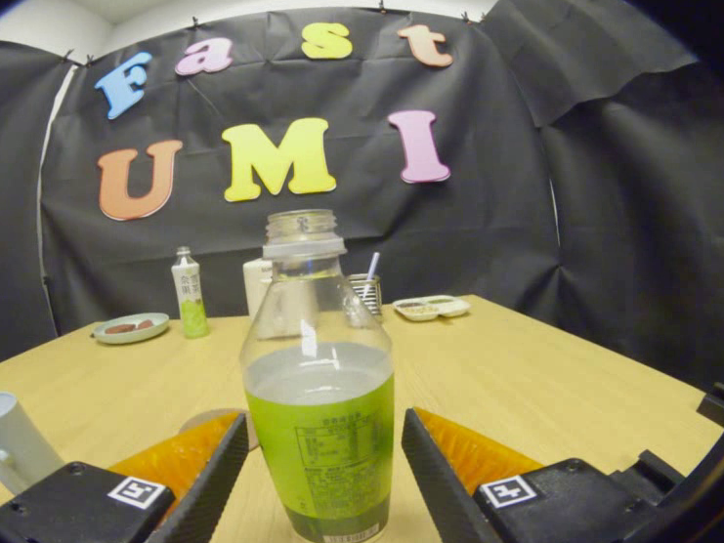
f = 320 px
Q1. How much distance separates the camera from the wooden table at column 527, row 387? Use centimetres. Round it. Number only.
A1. 31

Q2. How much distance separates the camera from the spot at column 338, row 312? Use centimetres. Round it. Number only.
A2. 13

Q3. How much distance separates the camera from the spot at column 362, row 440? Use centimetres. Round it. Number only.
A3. 11

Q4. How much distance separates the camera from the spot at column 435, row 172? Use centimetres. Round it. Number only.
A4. 90

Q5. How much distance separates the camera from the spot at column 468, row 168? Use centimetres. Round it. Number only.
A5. 90

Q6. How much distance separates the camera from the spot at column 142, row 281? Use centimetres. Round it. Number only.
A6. 80

